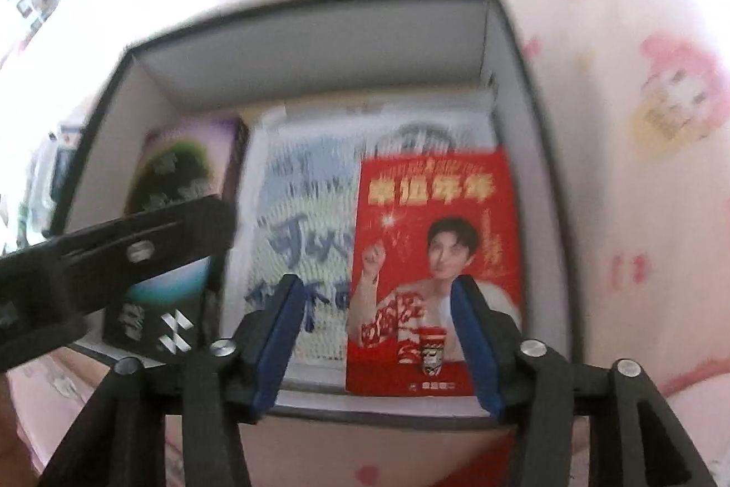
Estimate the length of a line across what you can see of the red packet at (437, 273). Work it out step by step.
Physical size: about 8.8 cm
Opposite edges: (352, 273), (521, 273)
Apparent size = 521 - 352 = 169 px
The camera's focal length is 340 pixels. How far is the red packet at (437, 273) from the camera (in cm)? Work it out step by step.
Depth = focal length * physical size / apparent size = 340 * 8.8 / 169 = 17.7 cm
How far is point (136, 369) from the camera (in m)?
0.064
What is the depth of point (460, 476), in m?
0.158
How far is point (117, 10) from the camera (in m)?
0.493
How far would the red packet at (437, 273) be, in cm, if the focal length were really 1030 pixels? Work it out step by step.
Depth = focal length * physical size / apparent size = 1030 * 8.8 / 169 = 53.6 cm
